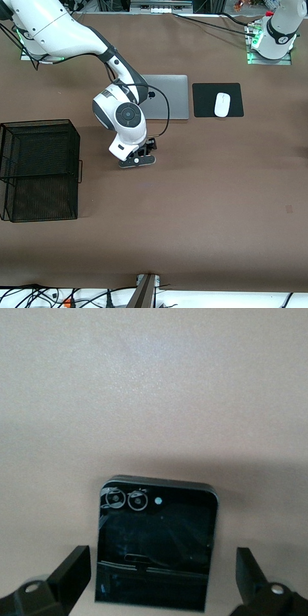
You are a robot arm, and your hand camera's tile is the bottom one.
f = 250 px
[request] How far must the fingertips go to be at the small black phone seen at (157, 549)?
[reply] 0.6 in
